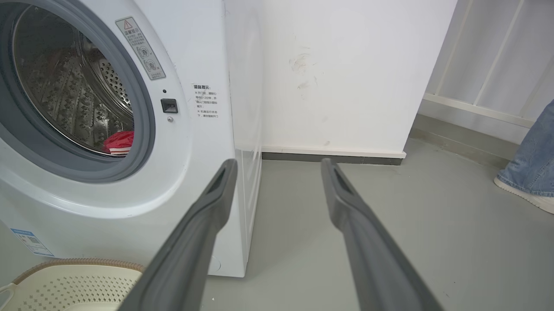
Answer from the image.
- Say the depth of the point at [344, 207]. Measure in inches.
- 3 in
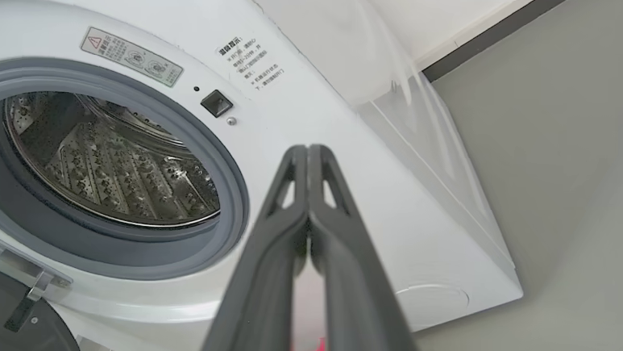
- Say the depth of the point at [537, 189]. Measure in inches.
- 25 in
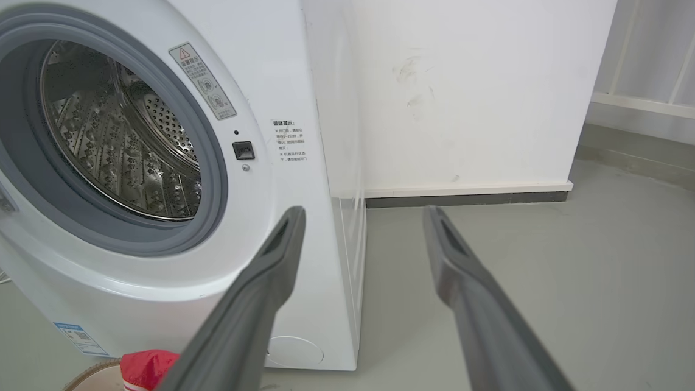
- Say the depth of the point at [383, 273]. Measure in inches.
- 32 in
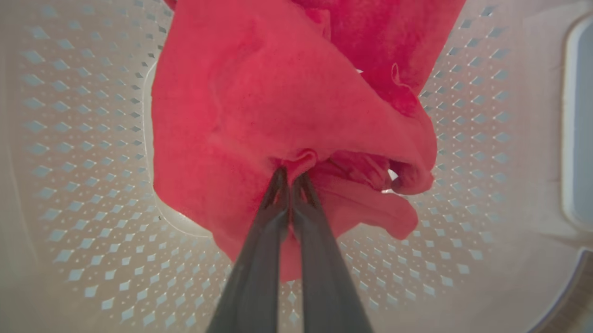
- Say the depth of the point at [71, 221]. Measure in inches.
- 5 in
